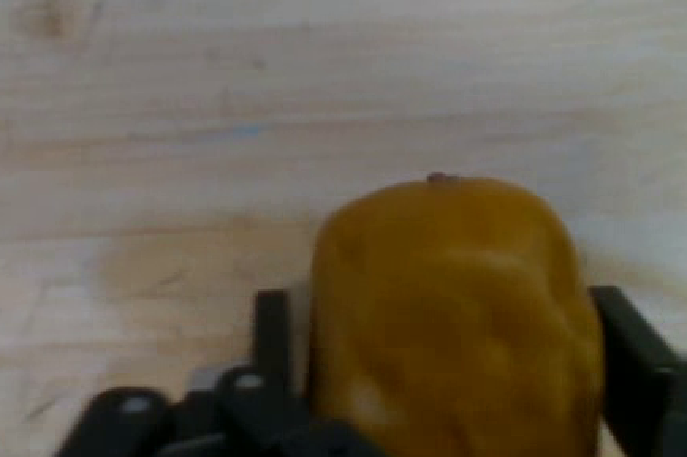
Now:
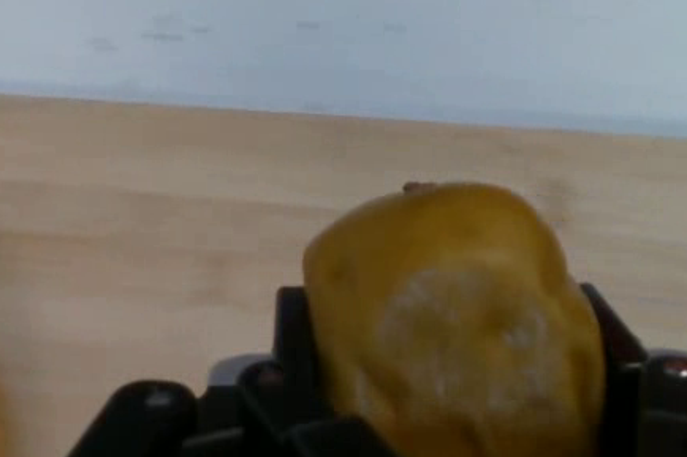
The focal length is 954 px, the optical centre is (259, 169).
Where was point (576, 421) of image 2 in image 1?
moved
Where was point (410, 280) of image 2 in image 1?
moved
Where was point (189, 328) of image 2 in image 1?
out of view
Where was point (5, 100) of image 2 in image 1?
out of view
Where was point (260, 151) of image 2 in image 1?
out of view
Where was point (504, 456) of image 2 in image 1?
moved
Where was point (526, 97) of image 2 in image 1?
out of view
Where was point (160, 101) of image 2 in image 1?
out of view
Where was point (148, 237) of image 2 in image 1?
out of view
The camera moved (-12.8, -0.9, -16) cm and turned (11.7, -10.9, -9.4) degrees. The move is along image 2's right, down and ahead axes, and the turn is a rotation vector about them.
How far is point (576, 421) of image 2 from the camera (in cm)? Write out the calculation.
Match in image 1: it moved, so can't triangulate
Depth by eye ≈ 14.1 cm
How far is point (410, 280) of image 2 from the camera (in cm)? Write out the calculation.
Match in image 1: it moved, so can't triangulate
Depth by eye ≈ 14.5 cm
